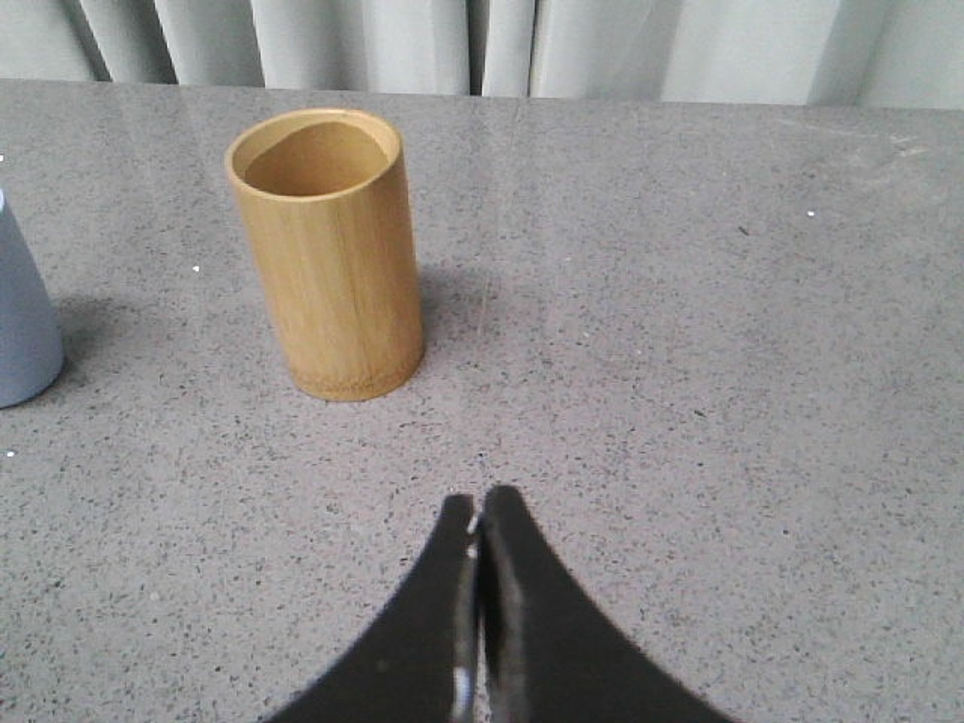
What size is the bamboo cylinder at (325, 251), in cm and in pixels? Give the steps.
Actual span ≈ 14.4 cm
Edges: (308, 111), (343, 399)
Span in pixels = √((343 - 308)² + (399 - 111)²) = 290 px
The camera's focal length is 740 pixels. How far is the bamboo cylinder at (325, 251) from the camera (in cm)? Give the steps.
Distance from the camera = focal length · actual span / span in pixels = 740 · 14.4 / 290 = 36.7 cm
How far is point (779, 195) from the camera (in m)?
0.530
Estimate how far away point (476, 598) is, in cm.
8.6
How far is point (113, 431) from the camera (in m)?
0.382
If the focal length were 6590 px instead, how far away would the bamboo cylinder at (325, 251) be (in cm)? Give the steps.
Distance from the camera = focal length · actual span / span in pixels = 6590 · 14.4 / 290 = 327.2 cm
